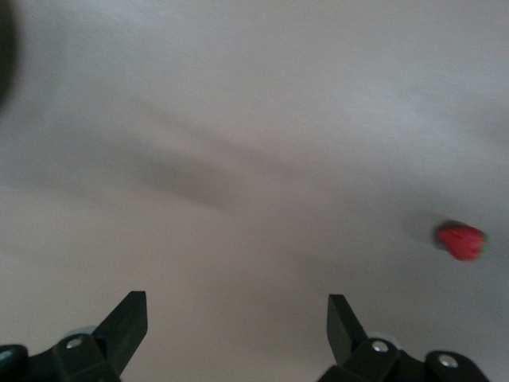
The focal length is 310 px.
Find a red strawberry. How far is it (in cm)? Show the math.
Location: (464, 242)
Endpoints: (461, 226), (461, 260)
Apparent size = 260 − 226 = 34 px
True size ≈ 3.0 cm
Depth = focal length × true size / apparent size = 310 × 3.0 / 34 = 27.4 cm
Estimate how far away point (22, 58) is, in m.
0.239
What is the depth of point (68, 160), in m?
0.266
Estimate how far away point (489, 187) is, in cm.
27.3
